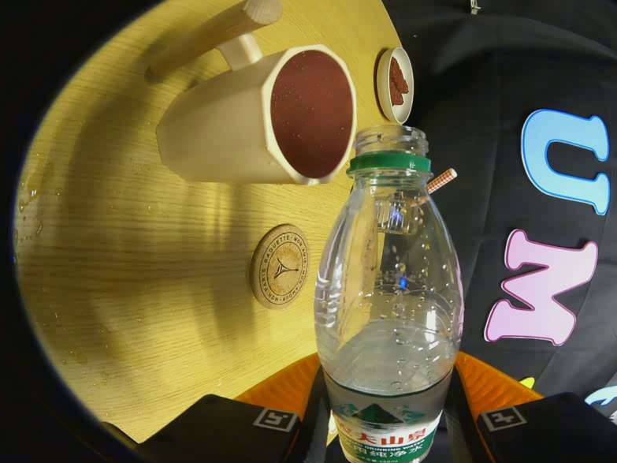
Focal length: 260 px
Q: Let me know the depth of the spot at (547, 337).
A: around 402 mm
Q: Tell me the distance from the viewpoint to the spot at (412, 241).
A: around 83 mm
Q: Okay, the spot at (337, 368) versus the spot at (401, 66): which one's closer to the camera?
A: the spot at (337, 368)
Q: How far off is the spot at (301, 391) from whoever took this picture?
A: around 92 mm
